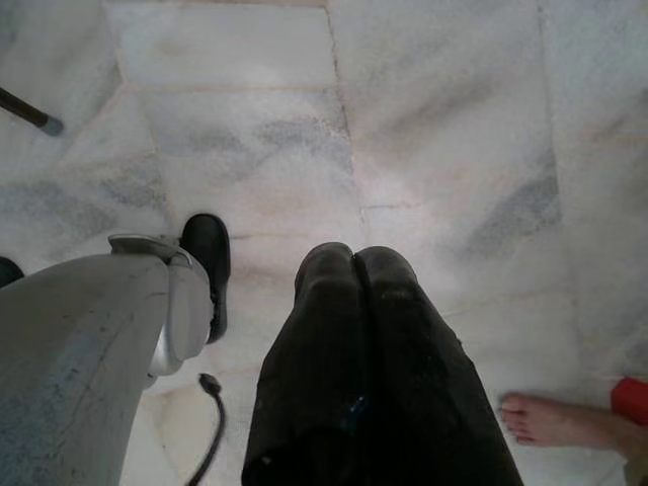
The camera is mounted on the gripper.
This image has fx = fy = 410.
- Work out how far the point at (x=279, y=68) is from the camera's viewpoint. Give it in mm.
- Somewhere near 593 millimeters.
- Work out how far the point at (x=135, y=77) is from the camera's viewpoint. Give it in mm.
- Somewhere near 584 millimeters.
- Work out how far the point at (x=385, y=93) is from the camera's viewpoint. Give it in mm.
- Somewhere near 605 millimeters.
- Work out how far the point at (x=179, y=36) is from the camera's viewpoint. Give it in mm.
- Somewhere near 580 millimeters.
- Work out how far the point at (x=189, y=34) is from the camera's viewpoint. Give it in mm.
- Somewhere near 580 millimeters.
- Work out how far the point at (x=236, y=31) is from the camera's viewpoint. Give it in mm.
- Somewhere near 583 millimeters.
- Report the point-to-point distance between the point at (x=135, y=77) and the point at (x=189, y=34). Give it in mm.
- It's about 98 millimeters.
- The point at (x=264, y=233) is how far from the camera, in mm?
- It's 622 millimeters away.
